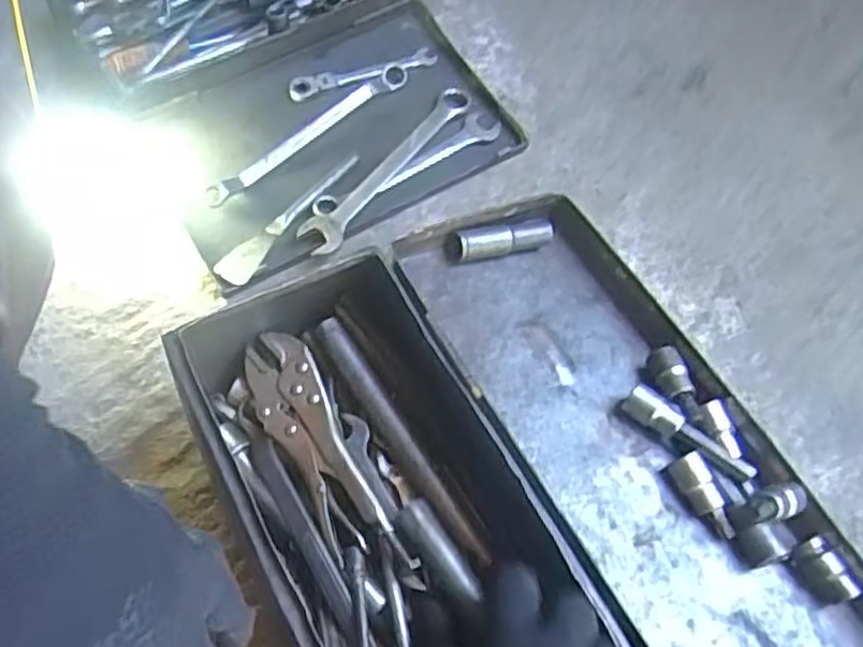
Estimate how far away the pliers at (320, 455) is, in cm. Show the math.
Edges: (259, 336), (396, 550)
True size across the view ≈ 17.2 cm
Apparent size = √((396 - 259)² + (550 - 336)²) = 254 px
Focal length ≈ 760 px
Depth = focal length · true size / apparent size = 760 · 17.2 / 254 = 51.5 cm
